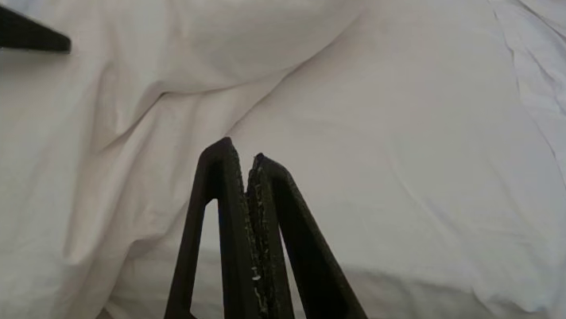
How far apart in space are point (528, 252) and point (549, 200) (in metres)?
0.061

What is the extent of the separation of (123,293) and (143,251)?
2.02 inches

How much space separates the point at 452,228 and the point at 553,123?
0.188m

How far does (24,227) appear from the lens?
1.064 feet

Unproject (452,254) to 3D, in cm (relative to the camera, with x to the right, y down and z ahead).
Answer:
(14.4, 8.2, 46.2)

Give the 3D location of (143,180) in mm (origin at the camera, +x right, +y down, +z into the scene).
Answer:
(-118, 17, 417)

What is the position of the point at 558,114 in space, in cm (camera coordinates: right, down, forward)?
(28.6, -4.6, 58.6)

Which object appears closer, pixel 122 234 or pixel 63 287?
pixel 63 287

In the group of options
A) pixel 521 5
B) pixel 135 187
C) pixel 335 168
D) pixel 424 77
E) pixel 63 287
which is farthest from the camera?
pixel 521 5

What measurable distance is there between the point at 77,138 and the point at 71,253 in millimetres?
84

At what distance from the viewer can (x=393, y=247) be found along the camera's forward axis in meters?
0.455

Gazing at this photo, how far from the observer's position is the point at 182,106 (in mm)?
440

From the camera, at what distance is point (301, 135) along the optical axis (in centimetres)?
52.8

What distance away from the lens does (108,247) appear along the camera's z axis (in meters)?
0.379

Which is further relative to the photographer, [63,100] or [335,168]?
[335,168]

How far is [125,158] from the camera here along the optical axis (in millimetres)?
391

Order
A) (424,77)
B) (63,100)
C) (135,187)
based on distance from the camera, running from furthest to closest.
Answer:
(424,77)
(135,187)
(63,100)

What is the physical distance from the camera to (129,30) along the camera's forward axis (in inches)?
16.47

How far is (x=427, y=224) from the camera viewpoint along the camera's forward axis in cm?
47.2

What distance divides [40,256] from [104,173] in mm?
86

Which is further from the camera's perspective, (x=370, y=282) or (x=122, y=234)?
(x=370, y=282)

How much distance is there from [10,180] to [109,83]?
114 mm

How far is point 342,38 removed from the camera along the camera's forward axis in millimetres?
674
